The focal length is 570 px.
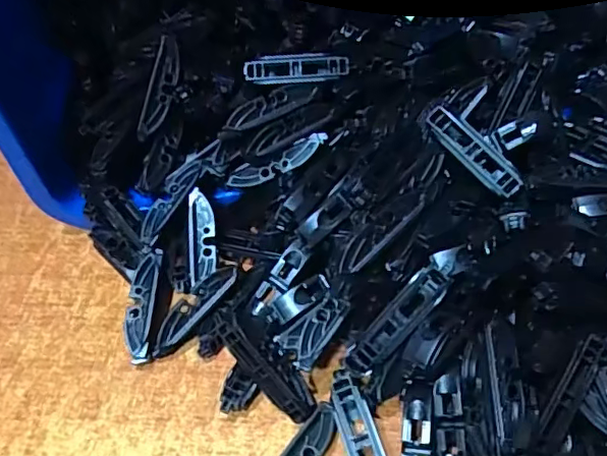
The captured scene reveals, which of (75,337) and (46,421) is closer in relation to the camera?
(46,421)

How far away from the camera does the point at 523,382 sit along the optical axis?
29.7cm

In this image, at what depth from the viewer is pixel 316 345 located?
0.331 m

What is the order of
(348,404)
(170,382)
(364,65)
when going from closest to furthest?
(348,404) < (170,382) < (364,65)

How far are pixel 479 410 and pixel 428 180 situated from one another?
142 millimetres

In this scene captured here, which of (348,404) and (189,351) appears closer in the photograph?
(348,404)

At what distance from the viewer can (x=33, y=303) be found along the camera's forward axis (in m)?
0.418

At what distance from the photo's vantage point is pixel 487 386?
0.307m

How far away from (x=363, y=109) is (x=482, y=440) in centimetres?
23.5

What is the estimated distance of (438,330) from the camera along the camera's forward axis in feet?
1.030

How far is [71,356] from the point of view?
0.387m

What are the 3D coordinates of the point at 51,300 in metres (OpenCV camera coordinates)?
(-0.186, 0.054, 0.419)

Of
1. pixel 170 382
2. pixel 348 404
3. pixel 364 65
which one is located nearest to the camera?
pixel 348 404

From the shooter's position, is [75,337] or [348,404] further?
[75,337]

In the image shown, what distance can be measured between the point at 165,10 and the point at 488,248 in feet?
1.041

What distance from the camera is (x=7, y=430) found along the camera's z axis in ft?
1.167

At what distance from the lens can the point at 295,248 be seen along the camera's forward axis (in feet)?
1.226

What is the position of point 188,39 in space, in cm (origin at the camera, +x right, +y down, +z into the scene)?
(-8.9, -14.7, 44.0)

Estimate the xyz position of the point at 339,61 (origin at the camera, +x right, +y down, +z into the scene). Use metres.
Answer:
(0.026, -0.119, 0.407)

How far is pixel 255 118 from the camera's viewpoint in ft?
1.326

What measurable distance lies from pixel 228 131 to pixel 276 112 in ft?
0.121

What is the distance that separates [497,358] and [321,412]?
10.5cm

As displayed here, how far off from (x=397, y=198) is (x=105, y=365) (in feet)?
0.731
